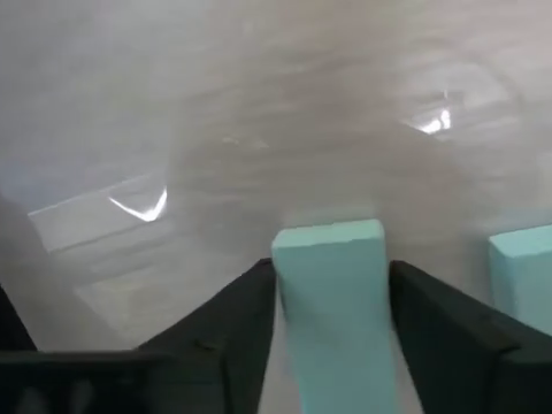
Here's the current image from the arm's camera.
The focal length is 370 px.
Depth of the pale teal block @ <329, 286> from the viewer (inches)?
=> ~3.8 inches
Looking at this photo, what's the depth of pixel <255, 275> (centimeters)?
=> ~9.3 centimeters
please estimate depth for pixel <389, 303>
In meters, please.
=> ~0.098 meters
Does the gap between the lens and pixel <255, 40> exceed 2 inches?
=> Yes
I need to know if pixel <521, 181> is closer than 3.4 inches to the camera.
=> No
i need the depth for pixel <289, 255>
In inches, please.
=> ~3.8 inches
